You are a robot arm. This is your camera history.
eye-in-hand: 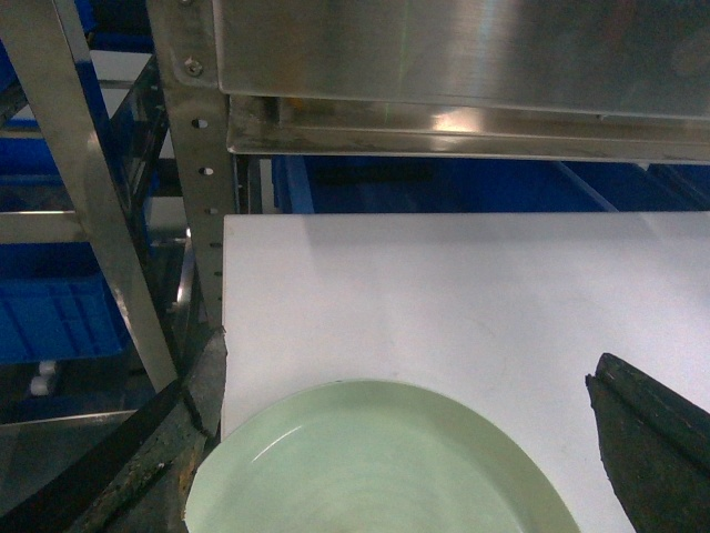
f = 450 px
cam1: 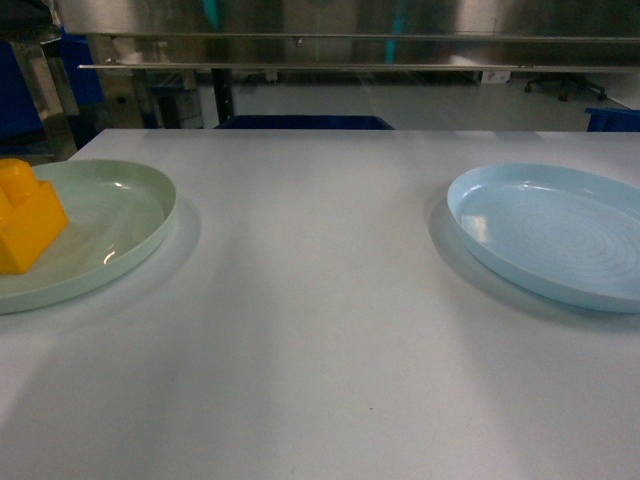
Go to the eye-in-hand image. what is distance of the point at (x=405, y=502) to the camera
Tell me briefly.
Estimated at 21.9 cm.
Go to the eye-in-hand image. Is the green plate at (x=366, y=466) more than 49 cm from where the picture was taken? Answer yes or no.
no
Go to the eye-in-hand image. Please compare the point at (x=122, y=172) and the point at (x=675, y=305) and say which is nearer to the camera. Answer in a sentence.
The point at (x=675, y=305) is closest.
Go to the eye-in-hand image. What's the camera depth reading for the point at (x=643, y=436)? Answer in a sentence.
The camera is 8.4 cm from the point at (x=643, y=436).
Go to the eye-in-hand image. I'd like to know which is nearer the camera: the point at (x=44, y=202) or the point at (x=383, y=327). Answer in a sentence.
The point at (x=383, y=327) is the nearer one.
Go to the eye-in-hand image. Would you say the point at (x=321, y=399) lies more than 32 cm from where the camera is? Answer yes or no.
no
